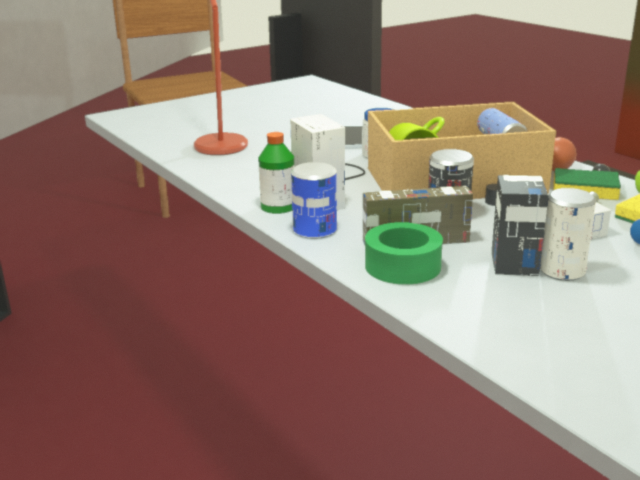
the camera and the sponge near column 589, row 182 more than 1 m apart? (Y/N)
Y
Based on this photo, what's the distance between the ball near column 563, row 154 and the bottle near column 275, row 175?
0.57 m
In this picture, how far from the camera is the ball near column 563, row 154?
1.51 m
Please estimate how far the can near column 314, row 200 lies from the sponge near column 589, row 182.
0.53 m
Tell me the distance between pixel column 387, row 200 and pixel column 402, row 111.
0.38 m
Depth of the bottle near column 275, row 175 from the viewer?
1.35 m
